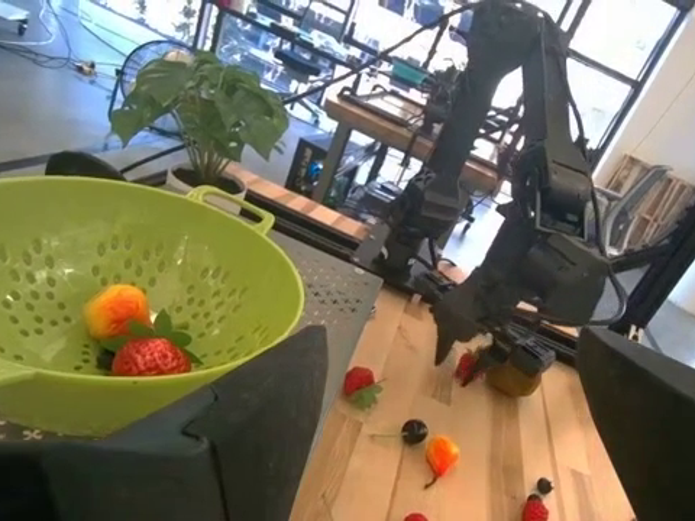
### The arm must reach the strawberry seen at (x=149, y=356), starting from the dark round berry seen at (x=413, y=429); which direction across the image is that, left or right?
Left

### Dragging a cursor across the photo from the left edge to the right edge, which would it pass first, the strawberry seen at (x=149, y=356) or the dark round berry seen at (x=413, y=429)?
The strawberry

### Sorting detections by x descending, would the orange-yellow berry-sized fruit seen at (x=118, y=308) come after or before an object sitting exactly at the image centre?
After

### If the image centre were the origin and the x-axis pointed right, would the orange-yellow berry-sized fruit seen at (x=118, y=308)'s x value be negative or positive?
Negative

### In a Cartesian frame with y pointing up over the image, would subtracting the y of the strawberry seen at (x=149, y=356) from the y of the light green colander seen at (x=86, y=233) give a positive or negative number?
Positive

